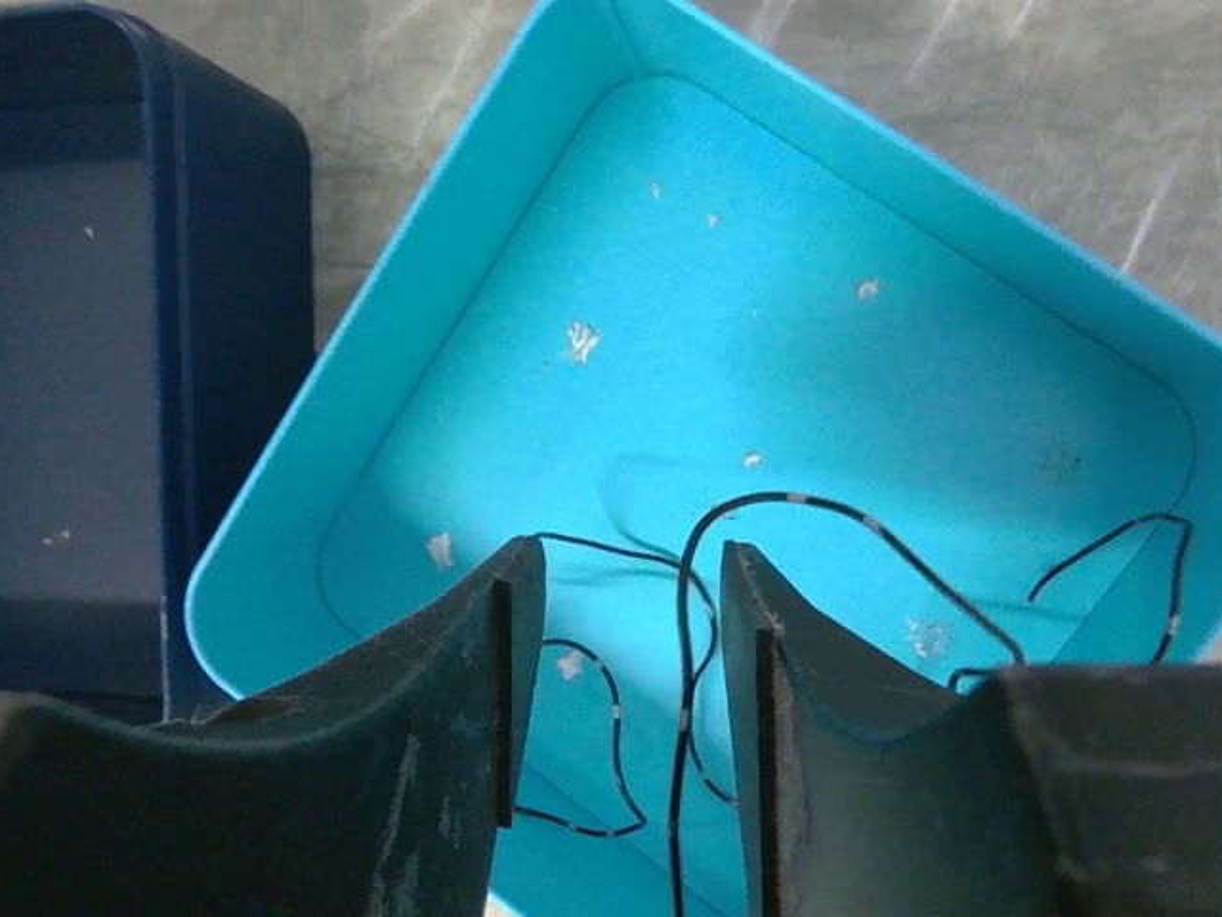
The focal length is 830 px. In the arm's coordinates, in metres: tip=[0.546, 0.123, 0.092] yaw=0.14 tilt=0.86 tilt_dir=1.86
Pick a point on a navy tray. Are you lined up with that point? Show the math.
Navy tray: pixel (79, 176)
Spot straight below the gripper: (692, 517)
Error right in the image ≈ -0.190 m
Error up in the image ≈ 0.100 m
Image right, in the arm's axes = (cos(yaw), sin(yaw)) = (cos(0.14), sin(0.14)) = (0.990, 0.140)
Image up, in the arm's axes = (-sin(yaw), cos(yaw)) = (-0.140, 0.990)
Move = error right · image right + error up · image up = -0.190 · (0.990, 0.140) + 0.100 · (-0.140, 0.990) = (-0.202, 0.072) m
Target = tip + move = (0.546, 0.123) + (-0.202, 0.072) = (0.344, 0.195) m
Length of the move = √((-0.202)² + 0.072²) = 0.214 m
Lined up (within 0.02 m)? 0.214 ≥ 0.02, so no
